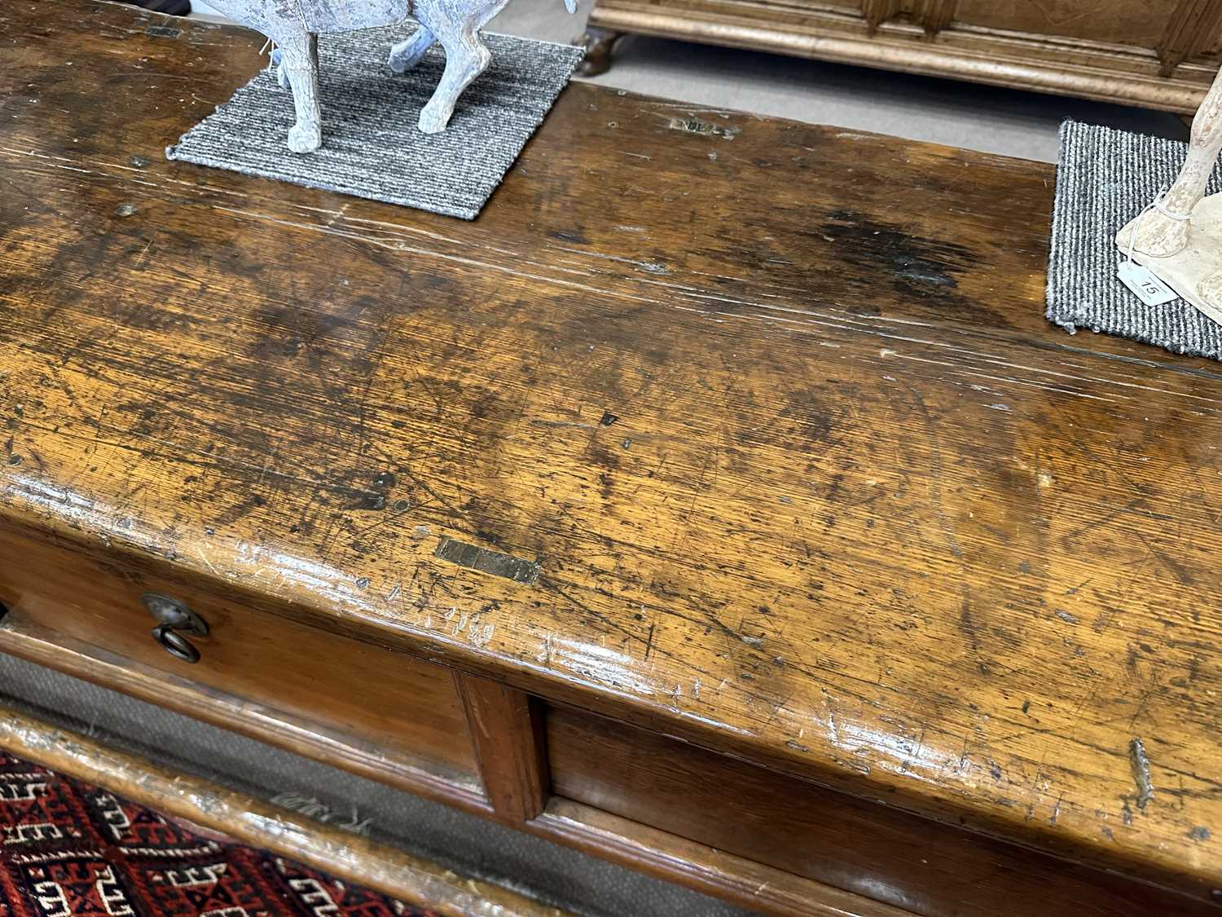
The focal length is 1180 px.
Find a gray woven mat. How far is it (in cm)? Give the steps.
Location: (390, 124)
Opposite edges: (166, 149), (555, 98)
Size in the image = √((555 − 166)² + (149 − 98)²) = 392 px
Actual size ≈ 37.7 cm
Distance from the camera = focal length × actual size / size in the image = 1180 × 37.7 / 392 = 113.5 cm
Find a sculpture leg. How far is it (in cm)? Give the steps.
Location: (303, 90)
Opposite edges: (300, 34), (308, 152)
Size in the image = √((308 − 300)² + (152 − 34)²) = 118 px
Actual size ≈ 10.8 cm
Distance from the camera = focal length × actual size / size in the image = 1180 × 10.8 / 118 = 108.0 cm
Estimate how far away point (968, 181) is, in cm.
110.6
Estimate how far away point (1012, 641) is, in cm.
78.5
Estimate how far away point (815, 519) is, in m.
0.845
